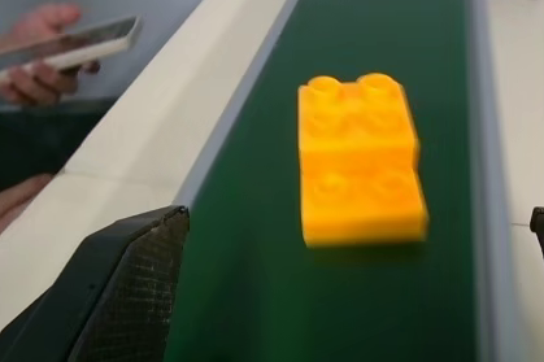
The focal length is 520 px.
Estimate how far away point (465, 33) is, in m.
0.215
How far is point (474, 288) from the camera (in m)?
0.121
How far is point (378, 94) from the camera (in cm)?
14.6
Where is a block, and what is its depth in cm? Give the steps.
Location: (356, 123)
Endpoints: (299, 126), (410, 119)
Apparent size = sqrt((410 - 299)^2 + (126 - 119)^2) = 111 px
True size: about 3.0 cm
Distance = focal length * true size / apparent size = 520 * 3.0 / 111 = 14.1 cm
